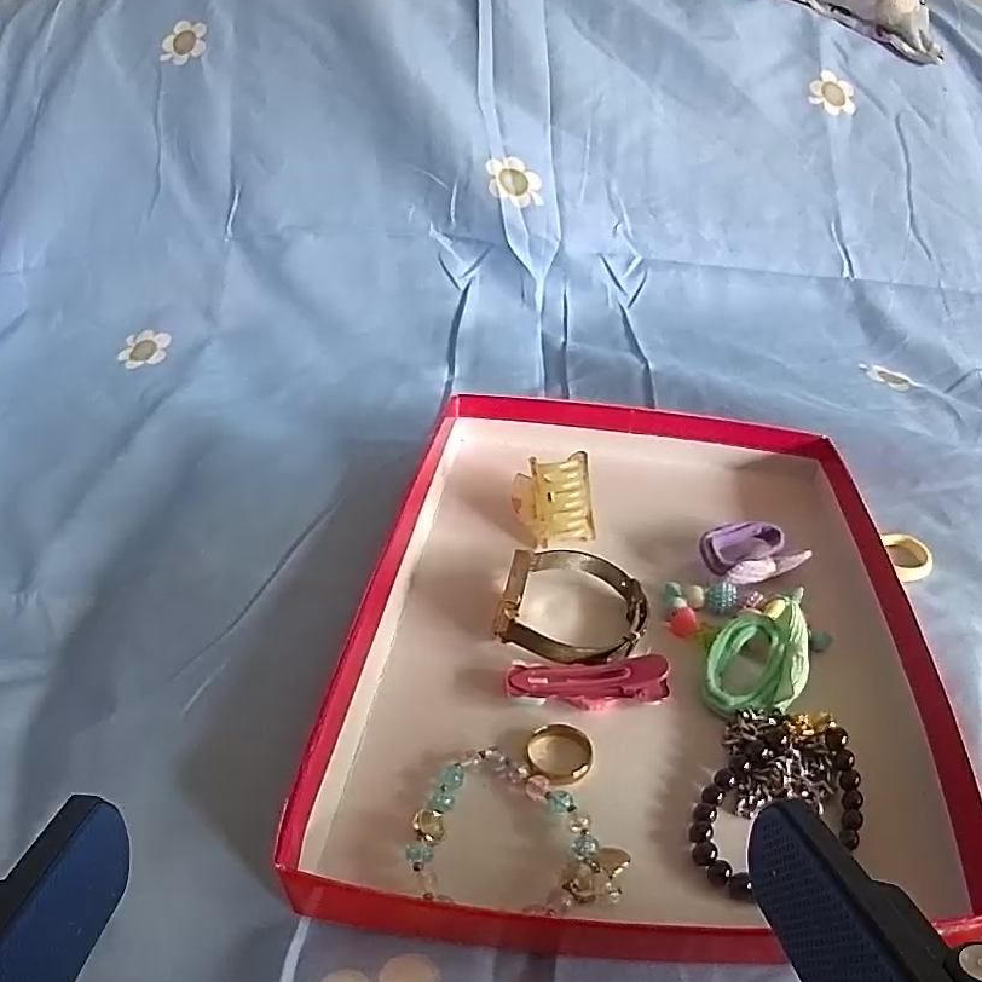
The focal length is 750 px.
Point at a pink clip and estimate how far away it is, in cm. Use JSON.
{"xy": [590, 688], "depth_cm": 25.4}
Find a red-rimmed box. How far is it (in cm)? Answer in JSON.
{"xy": [415, 693], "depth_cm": 26.7}
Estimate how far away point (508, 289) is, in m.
0.54
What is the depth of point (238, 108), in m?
0.52
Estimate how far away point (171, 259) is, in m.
0.57
